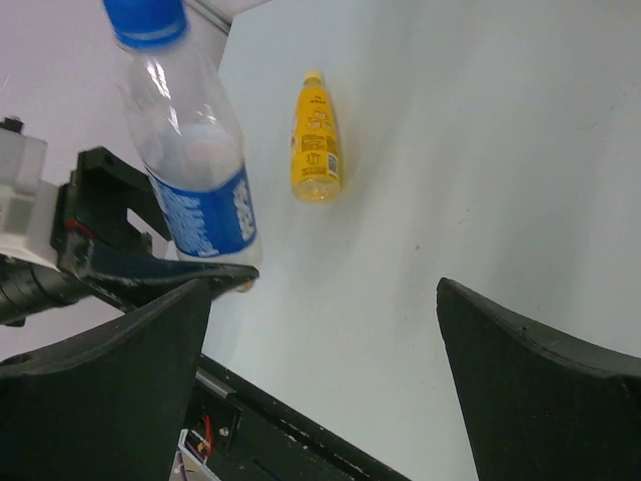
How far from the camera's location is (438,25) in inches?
20.38

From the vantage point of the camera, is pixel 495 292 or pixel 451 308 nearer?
pixel 451 308

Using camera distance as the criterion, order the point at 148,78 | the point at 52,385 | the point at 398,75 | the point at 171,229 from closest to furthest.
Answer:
the point at 52,385
the point at 148,78
the point at 171,229
the point at 398,75

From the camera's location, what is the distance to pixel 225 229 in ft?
0.819

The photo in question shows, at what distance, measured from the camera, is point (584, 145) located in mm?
379

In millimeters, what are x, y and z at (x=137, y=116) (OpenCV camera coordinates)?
(-89, -60, 185)

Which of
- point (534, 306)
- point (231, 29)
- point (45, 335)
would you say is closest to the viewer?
point (534, 306)

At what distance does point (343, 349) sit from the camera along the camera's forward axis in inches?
19.86

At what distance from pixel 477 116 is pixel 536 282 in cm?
20.3

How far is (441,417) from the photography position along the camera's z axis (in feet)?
1.346

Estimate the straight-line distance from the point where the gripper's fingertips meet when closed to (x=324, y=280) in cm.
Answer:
40.0

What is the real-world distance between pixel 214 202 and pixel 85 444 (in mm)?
165

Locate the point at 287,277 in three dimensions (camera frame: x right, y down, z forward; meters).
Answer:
(-0.056, 0.051, 0.594)

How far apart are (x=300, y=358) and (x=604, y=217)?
39.2 centimetres

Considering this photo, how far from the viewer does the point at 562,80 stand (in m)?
0.404

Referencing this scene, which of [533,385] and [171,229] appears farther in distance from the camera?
[171,229]

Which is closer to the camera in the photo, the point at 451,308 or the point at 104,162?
the point at 451,308

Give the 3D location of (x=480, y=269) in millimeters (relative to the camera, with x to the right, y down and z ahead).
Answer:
(166, 28, 417)

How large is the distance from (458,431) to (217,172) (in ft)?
1.159

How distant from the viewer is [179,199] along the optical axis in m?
0.221

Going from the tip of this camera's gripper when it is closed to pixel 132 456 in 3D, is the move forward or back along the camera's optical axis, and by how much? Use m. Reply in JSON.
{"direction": "back", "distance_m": 0.058}

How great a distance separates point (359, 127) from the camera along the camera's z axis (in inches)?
22.37

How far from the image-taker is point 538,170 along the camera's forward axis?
1.314 feet

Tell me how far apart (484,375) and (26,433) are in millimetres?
100

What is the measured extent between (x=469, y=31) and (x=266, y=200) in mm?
383

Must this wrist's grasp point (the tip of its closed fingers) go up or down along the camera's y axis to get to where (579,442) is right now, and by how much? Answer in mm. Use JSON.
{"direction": "down", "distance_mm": 17}

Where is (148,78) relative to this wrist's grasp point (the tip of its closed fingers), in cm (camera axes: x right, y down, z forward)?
(-7.6, -8.9, 2.1)
